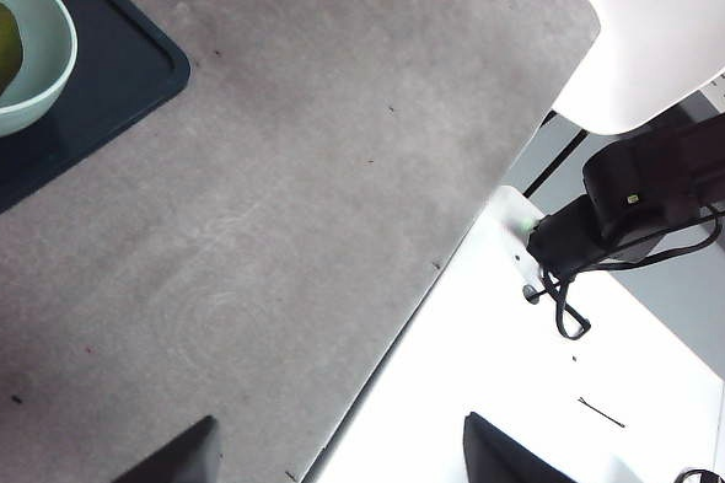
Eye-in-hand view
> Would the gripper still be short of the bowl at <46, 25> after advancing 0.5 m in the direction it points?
no
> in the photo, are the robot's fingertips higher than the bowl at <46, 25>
no
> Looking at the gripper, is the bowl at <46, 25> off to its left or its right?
left
